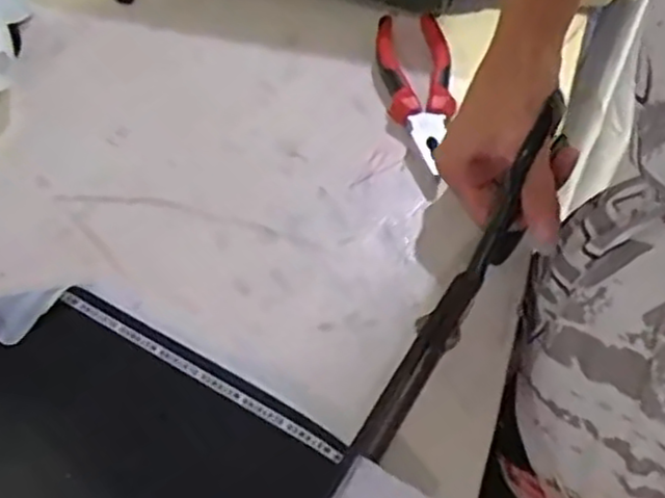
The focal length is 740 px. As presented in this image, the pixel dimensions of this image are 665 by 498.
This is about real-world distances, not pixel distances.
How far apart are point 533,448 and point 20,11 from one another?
50.9cm

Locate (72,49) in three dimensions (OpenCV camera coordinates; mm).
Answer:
(-206, -158, 581)

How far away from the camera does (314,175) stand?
1.659 feet

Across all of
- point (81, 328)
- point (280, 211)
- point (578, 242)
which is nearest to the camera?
point (578, 242)

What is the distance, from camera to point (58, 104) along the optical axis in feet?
1.80

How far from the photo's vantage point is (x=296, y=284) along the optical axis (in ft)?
1.49

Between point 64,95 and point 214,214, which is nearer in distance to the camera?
point 214,214

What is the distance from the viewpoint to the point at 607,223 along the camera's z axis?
37.3 cm

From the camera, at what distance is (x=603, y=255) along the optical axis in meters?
0.36

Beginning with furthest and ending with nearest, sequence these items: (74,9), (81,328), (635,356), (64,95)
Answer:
(74,9), (64,95), (81,328), (635,356)

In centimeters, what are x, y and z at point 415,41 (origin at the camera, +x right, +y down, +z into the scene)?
(6.6, -16.5, 58.8)

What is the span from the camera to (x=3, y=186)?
517mm

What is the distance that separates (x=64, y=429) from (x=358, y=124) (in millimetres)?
283

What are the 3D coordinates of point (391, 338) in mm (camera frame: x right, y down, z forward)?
(35, 53, 441)

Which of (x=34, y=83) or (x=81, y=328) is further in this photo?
(x=34, y=83)

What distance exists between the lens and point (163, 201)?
19.36 inches

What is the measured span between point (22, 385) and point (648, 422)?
33.0 cm

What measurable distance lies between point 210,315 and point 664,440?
25.3 cm

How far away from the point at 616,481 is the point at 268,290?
0.716 ft

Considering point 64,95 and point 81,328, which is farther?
point 64,95

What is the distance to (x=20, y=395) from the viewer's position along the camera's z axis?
0.42 metres

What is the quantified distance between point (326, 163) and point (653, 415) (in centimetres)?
27.3

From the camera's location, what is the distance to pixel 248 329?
441mm
